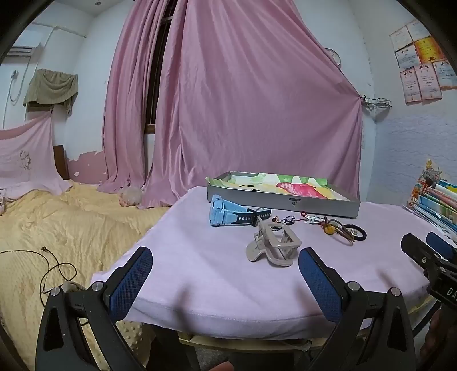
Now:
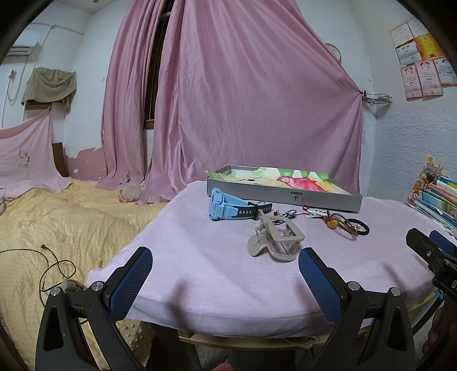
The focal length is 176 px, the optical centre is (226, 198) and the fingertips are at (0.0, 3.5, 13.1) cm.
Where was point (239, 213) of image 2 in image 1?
[238, 219]
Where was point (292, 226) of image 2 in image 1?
[290, 232]
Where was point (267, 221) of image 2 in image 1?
[265, 228]
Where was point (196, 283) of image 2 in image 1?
[197, 286]
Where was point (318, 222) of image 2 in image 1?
[315, 228]
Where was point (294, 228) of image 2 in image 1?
[292, 235]
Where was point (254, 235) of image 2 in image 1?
[253, 241]
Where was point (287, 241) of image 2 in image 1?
[285, 247]
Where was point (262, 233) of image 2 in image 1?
[260, 239]
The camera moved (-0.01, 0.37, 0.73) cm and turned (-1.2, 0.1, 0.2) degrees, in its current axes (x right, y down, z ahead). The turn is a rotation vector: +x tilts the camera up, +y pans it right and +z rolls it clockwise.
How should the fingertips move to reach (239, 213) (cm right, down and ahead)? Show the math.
In image 1: (238, 219)
Lens distortion: small
With the camera's turn undone = (238, 219) rotated by (1.2, -0.1, -0.2) degrees = (238, 215)
Parallax in y = 215 − 213 = 2 px, too small to triangulate
Depth by eye ≈ 26.1 cm
Right of the camera = (x − centre x) × depth / focal length = (239 − 226) × 26.1 / 176 = 1.9 cm
Down from the camera = (y − centre y) × depth / focal length = (213 − 198) × 26.1 / 176 = 2.2 cm
From the fingertips = (right, down, depth) − fingertips = (1.9, 2.2, 26.1) − (0.0, 3.5, 13.1) = (1.9, -1.3, 13.0) cm
Between the fingers? no
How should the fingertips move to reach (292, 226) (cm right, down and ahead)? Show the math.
In image 1: (290, 232)
Lens distortion: small
With the camera's turn undone = (290, 232) rotated by (1.2, -0.1, -0.2) degrees = (290, 228)
Parallax in x = 290 − 292 = -2 px, too small to triangulate
Depth by eye ≈ 19.4 cm
Right of the camera ≈ 7.8 cm
Down from the camera ≈ 3.2 cm
From the fingertips = (right, down, depth) − fingertips = (7.8, 3.2, 19.4) − (0.0, 3.5, 13.1) = (7.8, -0.3, 6.3) cm
Between the fingers? no
